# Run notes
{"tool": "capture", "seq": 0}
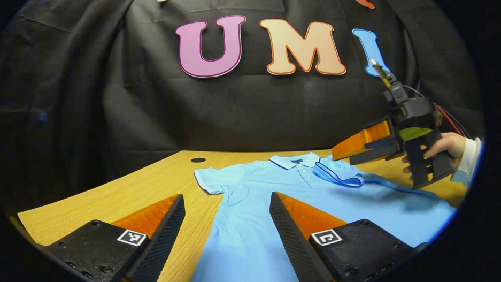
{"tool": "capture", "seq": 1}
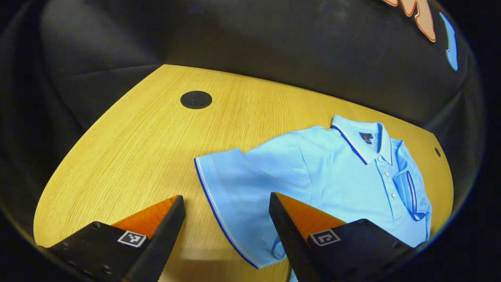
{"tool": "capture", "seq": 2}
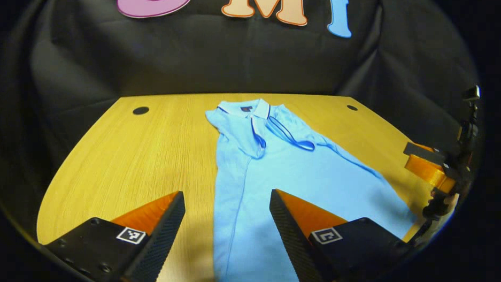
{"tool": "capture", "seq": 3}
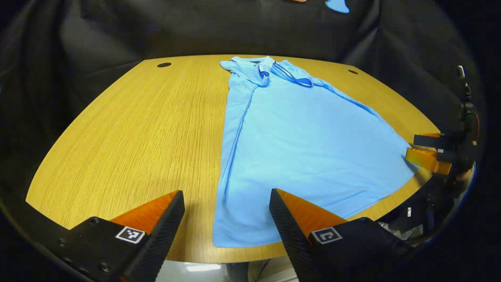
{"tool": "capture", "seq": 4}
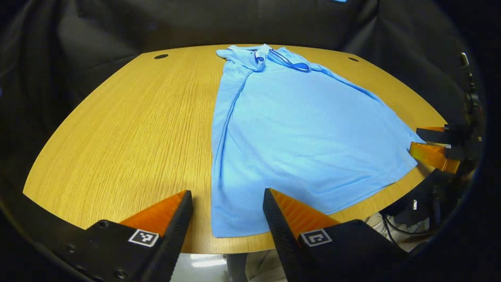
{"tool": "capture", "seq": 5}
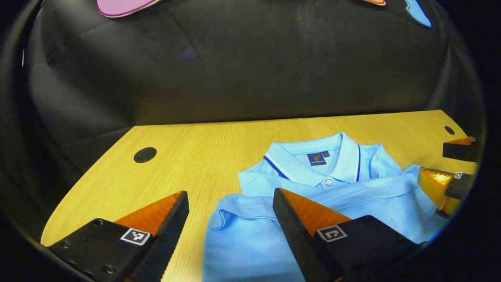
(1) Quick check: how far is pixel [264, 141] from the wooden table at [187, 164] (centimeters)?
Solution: 15.7cm
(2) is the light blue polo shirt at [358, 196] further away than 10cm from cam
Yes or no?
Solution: yes
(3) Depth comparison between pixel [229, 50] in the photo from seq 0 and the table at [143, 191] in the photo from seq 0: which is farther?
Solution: pixel [229, 50] in the photo from seq 0
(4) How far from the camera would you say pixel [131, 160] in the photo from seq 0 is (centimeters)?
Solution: 65.0cm
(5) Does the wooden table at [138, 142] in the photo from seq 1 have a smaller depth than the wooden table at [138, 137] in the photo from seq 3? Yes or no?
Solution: yes
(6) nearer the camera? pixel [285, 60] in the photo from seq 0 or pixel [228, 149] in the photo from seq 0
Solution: pixel [285, 60] in the photo from seq 0
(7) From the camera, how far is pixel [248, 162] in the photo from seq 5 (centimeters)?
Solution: 29.1cm
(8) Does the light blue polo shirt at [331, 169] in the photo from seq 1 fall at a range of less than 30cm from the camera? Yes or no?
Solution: yes
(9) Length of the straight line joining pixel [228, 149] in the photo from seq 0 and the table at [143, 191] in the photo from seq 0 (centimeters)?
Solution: 41.9cm
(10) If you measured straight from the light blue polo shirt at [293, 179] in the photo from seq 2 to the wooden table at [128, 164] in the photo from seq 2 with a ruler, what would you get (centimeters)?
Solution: 32.4cm
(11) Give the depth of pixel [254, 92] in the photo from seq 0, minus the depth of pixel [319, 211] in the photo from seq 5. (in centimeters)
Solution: 52.6cm
